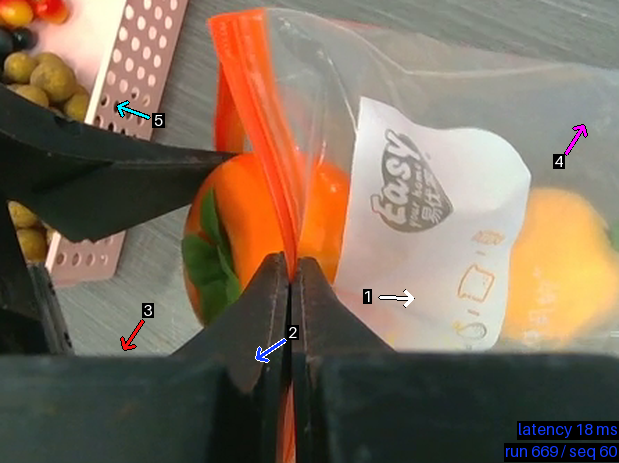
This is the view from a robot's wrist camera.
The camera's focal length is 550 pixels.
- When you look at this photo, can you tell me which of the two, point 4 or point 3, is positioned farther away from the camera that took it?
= point 3
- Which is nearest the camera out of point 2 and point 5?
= point 2
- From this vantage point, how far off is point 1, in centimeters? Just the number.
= 17.3
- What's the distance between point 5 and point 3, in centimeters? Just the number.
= 17.4
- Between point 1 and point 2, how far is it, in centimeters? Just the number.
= 10.1
